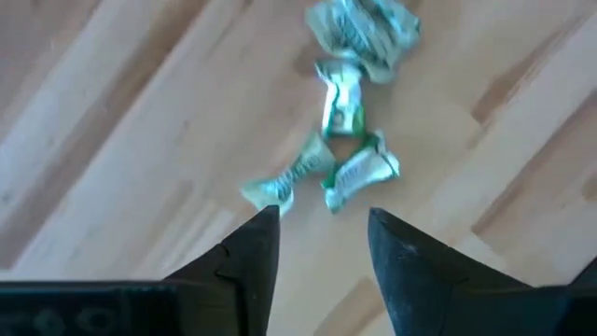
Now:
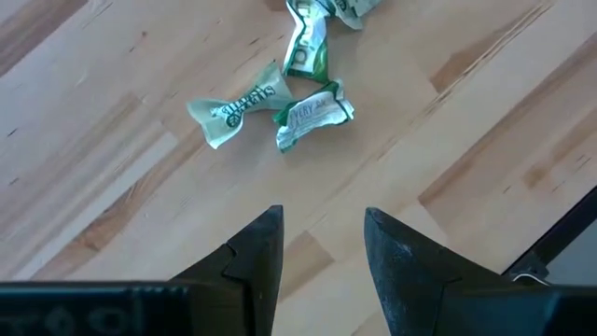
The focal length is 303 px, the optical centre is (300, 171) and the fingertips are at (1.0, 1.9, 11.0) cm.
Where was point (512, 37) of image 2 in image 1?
[556, 51]
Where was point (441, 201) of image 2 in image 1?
[495, 227]
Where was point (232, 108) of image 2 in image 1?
[281, 183]
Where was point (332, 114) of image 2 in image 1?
[377, 168]
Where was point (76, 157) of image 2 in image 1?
[147, 241]
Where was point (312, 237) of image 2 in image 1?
[371, 280]
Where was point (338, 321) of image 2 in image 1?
out of view
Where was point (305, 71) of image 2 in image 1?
[345, 133]
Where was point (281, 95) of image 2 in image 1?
[325, 161]
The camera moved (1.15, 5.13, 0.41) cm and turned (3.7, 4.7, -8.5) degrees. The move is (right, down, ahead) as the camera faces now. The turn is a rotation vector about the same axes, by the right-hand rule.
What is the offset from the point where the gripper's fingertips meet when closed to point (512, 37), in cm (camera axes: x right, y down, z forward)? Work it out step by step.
Match in image 1: (556, 51)
Lens distortion: small
With the camera's turn undone = (556, 51) rotated by (-3.7, -4.7, 8.5) degrees = (524, 114)
Shift in y = 114 - 37 = 77 px
Pixels from centre = 114 - 171 = -57 px
Depth = (focal length · move down - pixels from centre · move ahead) / shift = (303 · 5.13 - (-57) · 0.41) / 77 = (1554.39 - (-23.37)) / 77 = 1577.76 / 77 = 20.5 cm
Right of the camera ≈ 14.6 cm
Down from the camera ≈ -9.1 cm
From the fingertips = (right, down, depth) - fingertips = (14.6, -9.1, 20.5) - (1.0, 1.9, 11.0) = (13.6, -11.0, 9.5) cm
If I closed now, would that point be between the fingertips? no
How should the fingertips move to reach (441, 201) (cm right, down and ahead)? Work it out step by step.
Match in image 1: (495, 227)
Lens distortion: small
With the camera's turn undone = (495, 227) rotated by (-3.7, -4.7, 8.5) degrees = (453, 270)
Shift in y = 270 - 201 = 69 px
Pixels from centre = 270 - 171 = 99 px
Depth = (focal length · move down - pixels from centre · move ahead) / shift = (303 · 5.13 - 99 · 0.41) / 69 = (1554.39 - 40.59) / 69 = 1513.8 / 69 = 21.9 cm
Right of the camera = (x - centre x) · depth / focal length = (441 - 300) · 21.9 / 303 = 10.2 cm
Down from the camera = (y - centre y) · depth / focal length = (201 - 171) · 21.9 / 303 = 2.2 cm
From the fingertips = (right, down, depth) - fingertips = (10.2, 2.2, 21.9) - (1.0, 1.9, 11.0) = (9.2, 0.3, 10.9) cm
If I closed now, would that point be between the fingertips? no
